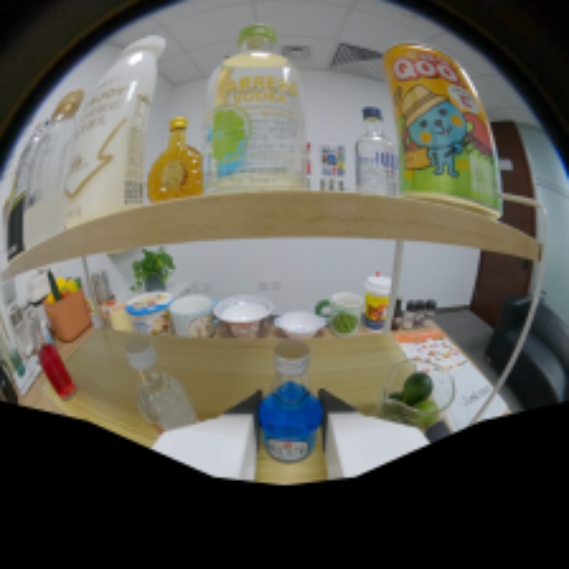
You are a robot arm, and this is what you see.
How far is the spot at pixel (367, 110) from where the picture was taken?
Answer: Close to 14 cm.
How far is the spot at pixel (328, 247) from where the picture was taken?
Answer: Close to 193 cm.
How far is the spot at pixel (339, 328) from where the picture was taken?
Answer: Close to 56 cm.
How far is the spot at pixel (224, 290) from where the picture was taken?
Answer: Close to 206 cm.
How far is the spot at pixel (285, 440) from where the picture was taken?
Answer: Close to 11 cm.
How far is the spot at pixel (250, 265) from where the picture was taken?
Answer: Close to 198 cm.
